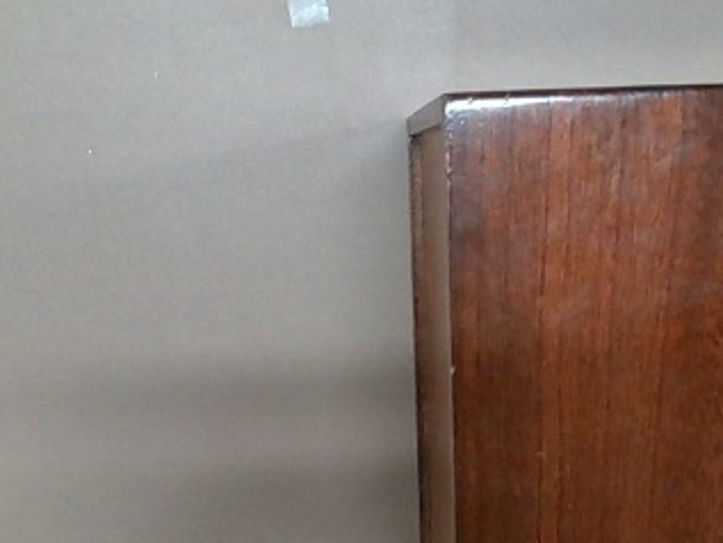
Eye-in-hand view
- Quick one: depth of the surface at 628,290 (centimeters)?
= 36.4
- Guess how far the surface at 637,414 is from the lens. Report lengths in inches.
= 14.6
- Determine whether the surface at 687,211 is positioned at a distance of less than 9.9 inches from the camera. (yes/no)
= No
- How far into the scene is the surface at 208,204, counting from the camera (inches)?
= 22.1
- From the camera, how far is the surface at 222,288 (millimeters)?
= 569
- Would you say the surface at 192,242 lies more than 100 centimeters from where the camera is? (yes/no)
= No
